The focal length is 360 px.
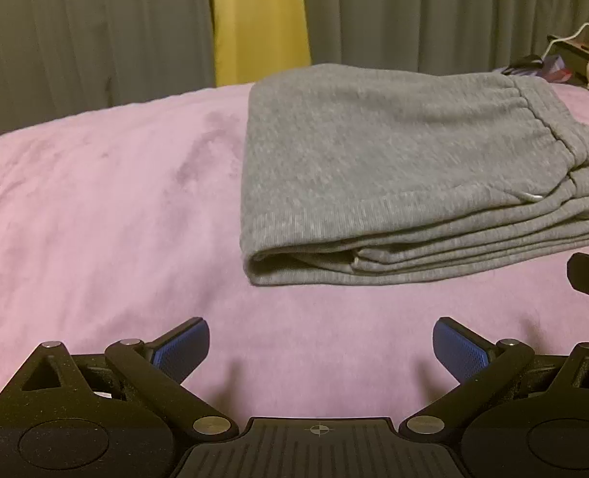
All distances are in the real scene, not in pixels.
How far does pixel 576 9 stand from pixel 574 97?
1.062 metres

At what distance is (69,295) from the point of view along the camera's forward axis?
223 millimetres

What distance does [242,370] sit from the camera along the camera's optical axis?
0.605 ft

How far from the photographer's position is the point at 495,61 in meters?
1.094

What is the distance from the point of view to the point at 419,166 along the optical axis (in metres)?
0.250

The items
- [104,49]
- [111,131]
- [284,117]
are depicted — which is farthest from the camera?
[104,49]

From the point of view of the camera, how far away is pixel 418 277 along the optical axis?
0.709 ft

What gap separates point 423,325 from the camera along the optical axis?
195 mm

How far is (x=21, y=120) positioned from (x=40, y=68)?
22.6 cm

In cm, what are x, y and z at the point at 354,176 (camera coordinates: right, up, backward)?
(4.0, 4.2, -23.7)

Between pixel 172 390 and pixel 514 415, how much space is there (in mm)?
73

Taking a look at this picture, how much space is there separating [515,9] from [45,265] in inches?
59.69

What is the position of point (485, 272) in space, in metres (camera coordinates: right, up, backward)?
(0.125, -0.023, -0.215)

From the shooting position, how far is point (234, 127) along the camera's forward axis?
1.148ft

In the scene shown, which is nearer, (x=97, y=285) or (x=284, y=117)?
(x=97, y=285)

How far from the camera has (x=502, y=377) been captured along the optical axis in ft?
0.235

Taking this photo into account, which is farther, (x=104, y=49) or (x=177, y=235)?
(x=104, y=49)

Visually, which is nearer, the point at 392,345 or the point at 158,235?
the point at 392,345

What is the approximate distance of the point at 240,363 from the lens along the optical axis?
0.187 meters

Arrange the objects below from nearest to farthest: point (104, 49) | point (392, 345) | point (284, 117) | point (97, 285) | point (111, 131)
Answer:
point (392, 345), point (97, 285), point (284, 117), point (111, 131), point (104, 49)

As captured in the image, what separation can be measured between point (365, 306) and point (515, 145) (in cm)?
18.2

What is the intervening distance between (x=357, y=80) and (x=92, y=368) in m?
0.307

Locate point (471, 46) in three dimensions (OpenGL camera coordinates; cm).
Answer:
(62.0, 69.1, -104.7)
